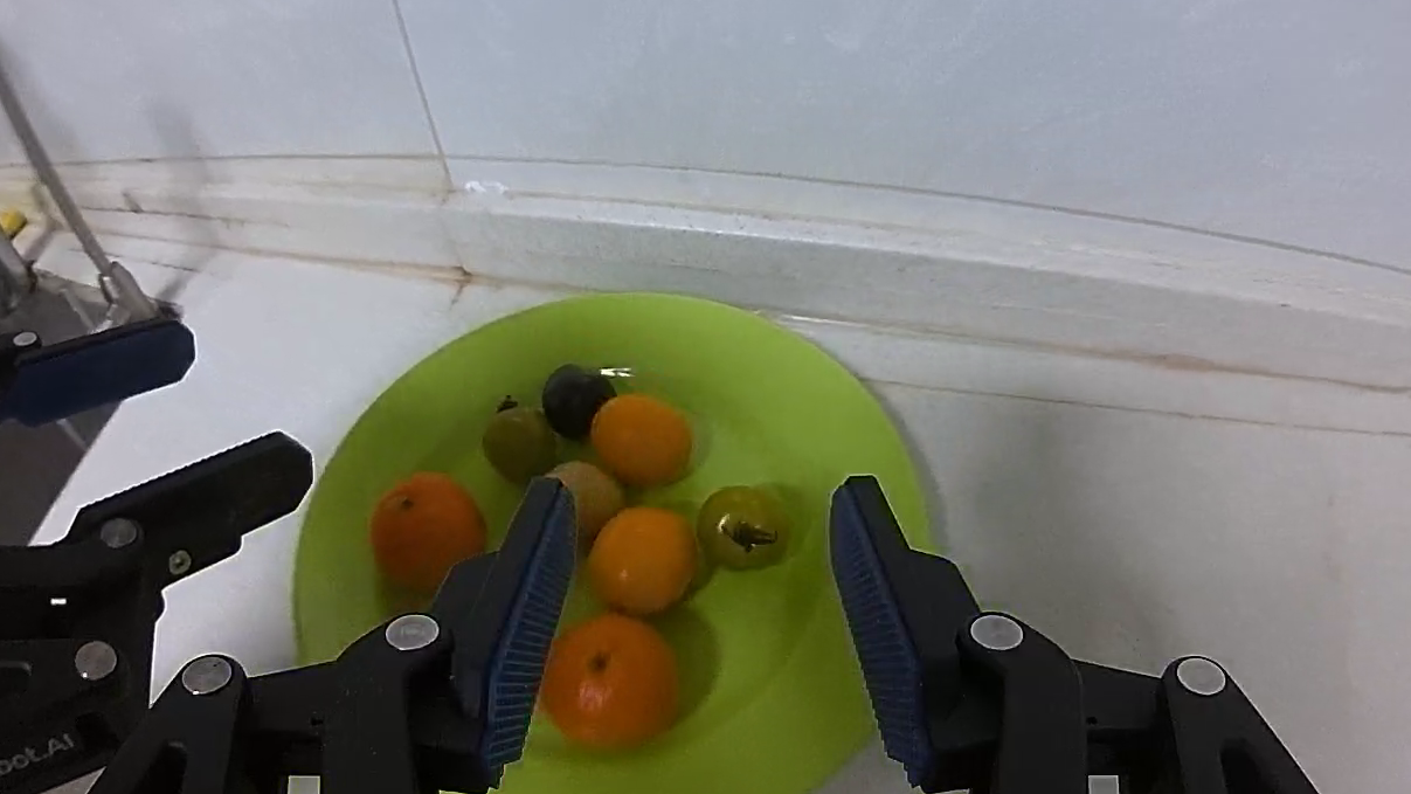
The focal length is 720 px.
Question: Is the green fruit at (740, 523) more than 13 millimeters in width?
A: Yes
B: No
Answer: A: Yes

Question: Find the depth of the green fruit at (740, 523).
A: 210 millimeters
B: 391 millimeters
C: 113 millimeters
Answer: A: 210 millimeters

Question: Tell me the distance from the viewpoint to the faucet at (123, 291).
A: 184 millimeters
B: 103 millimeters
C: 327 millimeters
D: 582 millimeters
Answer: C: 327 millimeters

